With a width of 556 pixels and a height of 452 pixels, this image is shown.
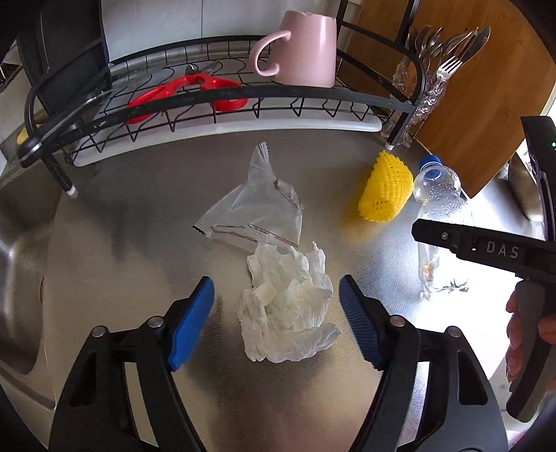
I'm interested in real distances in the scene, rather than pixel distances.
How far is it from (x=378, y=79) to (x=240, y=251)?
0.275m

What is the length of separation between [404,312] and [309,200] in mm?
127

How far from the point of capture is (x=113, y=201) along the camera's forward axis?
15.6 cm

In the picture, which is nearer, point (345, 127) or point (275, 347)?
point (275, 347)

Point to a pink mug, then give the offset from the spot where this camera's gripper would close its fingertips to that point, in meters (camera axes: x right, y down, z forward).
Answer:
[302,52], offset (0.027, -0.226, 0.051)

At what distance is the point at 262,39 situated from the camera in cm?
16.6

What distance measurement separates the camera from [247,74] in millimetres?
229

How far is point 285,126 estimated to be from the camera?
187mm

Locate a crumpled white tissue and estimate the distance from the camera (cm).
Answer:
(288, 306), 11.0 cm

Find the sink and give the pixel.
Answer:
(17, 278)

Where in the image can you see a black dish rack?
(222, 101)

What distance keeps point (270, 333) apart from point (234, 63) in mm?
340

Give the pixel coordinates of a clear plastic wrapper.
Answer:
[257, 212]

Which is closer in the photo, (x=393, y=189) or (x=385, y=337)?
(x=385, y=337)

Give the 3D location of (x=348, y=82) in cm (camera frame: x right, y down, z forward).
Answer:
(13.4, -27.2, 33.0)

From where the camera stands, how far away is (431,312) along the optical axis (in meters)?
0.143

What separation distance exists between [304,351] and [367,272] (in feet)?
0.282

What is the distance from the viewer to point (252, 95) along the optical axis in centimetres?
13.7

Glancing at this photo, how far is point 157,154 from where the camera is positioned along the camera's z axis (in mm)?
190

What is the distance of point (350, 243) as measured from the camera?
0.550 ft

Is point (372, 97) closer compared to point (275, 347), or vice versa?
point (275, 347)

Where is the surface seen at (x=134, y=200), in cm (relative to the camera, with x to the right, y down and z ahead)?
(-12.9, -2.1, 16.0)
